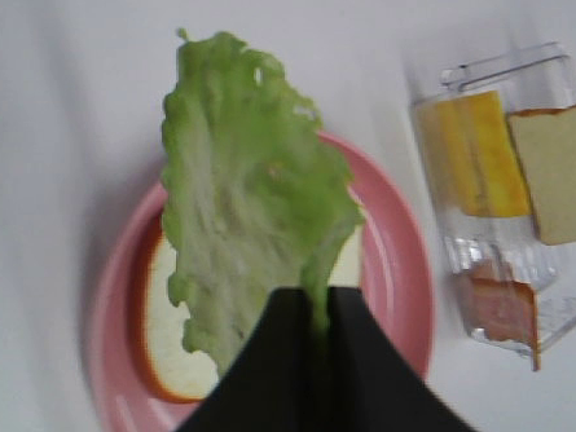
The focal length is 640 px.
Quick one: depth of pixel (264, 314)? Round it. I'd say 11 cm.
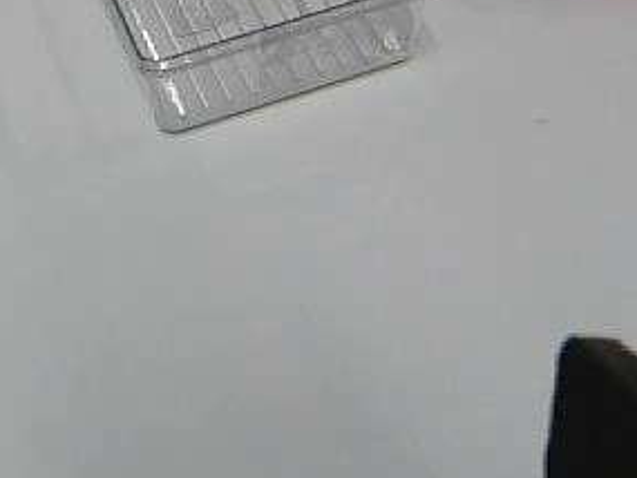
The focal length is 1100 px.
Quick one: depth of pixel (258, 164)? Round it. I'd say 46 cm.
